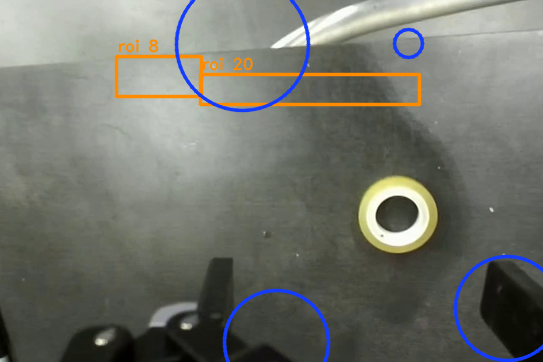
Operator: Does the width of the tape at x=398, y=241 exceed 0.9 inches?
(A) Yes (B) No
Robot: (A) Yes
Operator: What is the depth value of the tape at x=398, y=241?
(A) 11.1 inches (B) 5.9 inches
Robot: (A) 11.1 inches
